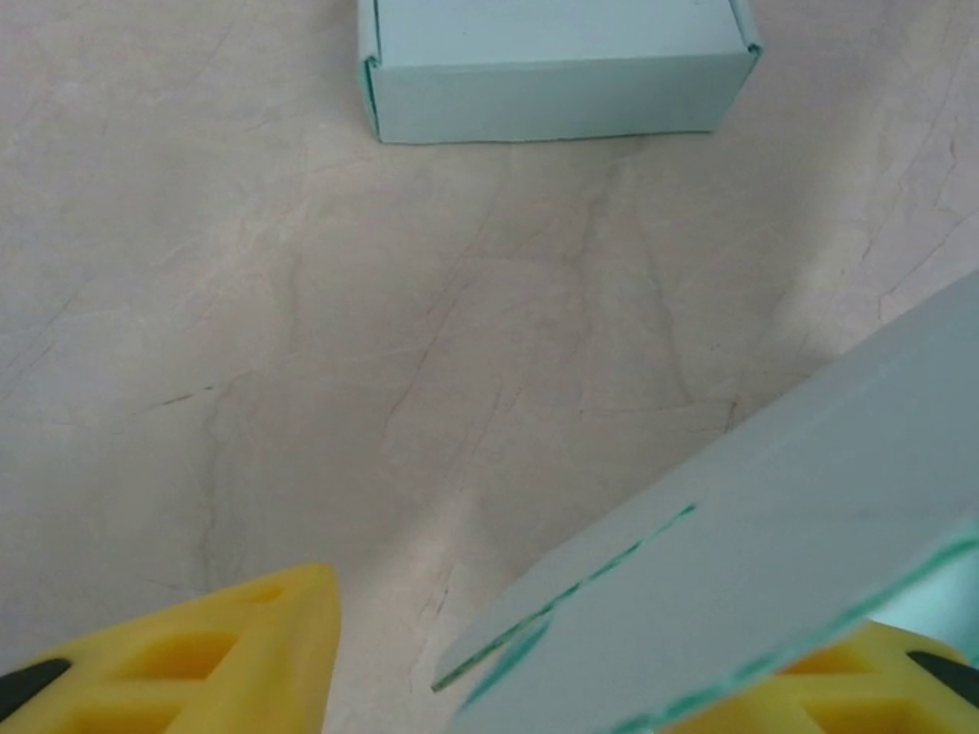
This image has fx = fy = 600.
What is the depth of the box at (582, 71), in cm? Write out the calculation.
Physical size: about 15.2 cm
Edges: (361, 71), (750, 71)
Size in the image = 750 - 361 = 389 px
Depth = focal length * physical size / size in the image = 600 * 15.2 / 389 = 23.4 cm
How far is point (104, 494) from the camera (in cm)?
19.7
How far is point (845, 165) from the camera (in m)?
0.27
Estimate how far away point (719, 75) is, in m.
0.24
